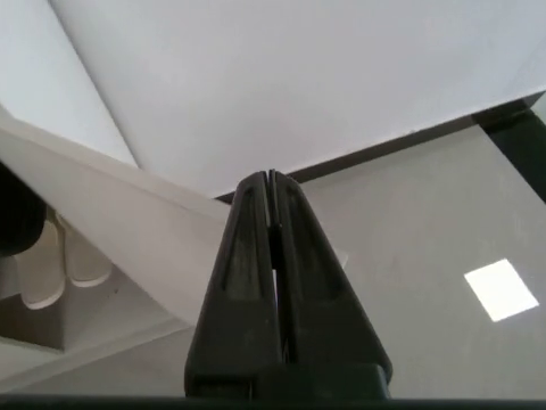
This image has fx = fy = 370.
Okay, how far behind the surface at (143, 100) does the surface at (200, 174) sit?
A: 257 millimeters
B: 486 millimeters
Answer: A
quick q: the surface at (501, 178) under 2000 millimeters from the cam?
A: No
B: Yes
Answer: B
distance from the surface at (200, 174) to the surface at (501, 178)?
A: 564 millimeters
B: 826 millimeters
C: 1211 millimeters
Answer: B
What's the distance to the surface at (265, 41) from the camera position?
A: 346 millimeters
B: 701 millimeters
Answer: B
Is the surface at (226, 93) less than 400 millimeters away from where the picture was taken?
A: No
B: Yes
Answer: A
